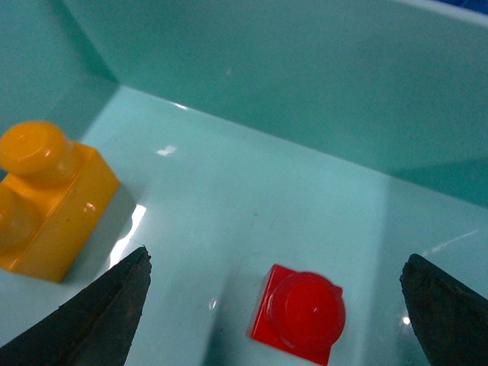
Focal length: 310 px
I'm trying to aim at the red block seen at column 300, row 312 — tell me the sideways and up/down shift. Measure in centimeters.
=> Correction is 0.9 cm to the right and 1.8 cm down.
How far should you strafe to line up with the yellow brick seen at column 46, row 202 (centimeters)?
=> From here, 9.6 cm to the left.
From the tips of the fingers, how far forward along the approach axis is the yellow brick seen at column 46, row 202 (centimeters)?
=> 3.4 cm along the approach axis.
